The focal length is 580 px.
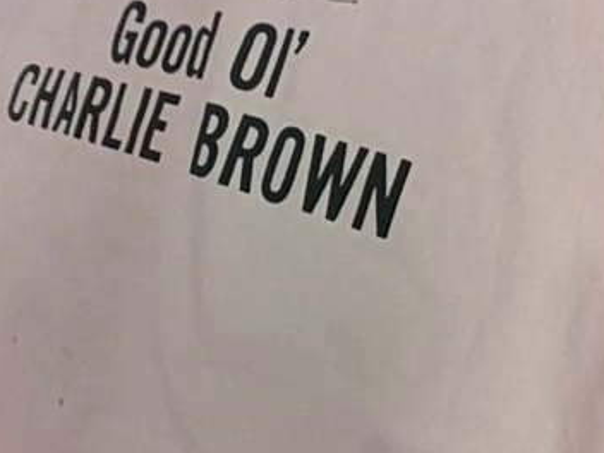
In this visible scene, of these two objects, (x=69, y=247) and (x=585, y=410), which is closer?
(x=585, y=410)

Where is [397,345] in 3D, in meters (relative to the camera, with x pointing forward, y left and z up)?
(0.208, -0.034, -0.043)

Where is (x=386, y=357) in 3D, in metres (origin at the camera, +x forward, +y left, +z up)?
(0.209, -0.031, -0.048)

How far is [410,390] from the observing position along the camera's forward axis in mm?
205

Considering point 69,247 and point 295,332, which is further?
point 69,247

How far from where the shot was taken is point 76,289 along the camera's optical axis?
257 millimetres

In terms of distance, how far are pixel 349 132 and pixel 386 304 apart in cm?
6.6

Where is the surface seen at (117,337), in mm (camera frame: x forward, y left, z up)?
(248, 82, -47)

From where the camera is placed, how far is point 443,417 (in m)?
0.201

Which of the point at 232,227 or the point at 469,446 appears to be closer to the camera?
the point at 469,446

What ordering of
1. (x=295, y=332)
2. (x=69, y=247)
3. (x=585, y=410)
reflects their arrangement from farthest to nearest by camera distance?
(x=69, y=247) → (x=295, y=332) → (x=585, y=410)

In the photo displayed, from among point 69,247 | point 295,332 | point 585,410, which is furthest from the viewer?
point 69,247

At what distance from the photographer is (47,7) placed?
27.5cm

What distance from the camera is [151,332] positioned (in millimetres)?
242

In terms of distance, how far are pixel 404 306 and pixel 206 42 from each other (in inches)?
5.39

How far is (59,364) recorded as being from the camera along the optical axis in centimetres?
25.9

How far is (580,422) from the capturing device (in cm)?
18.4

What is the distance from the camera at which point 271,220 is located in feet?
0.742

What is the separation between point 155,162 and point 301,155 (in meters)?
0.066

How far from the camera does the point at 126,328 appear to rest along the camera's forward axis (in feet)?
0.809

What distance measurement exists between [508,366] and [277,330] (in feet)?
0.290

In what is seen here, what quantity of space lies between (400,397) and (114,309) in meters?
0.130

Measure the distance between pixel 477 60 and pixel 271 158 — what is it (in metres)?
0.087
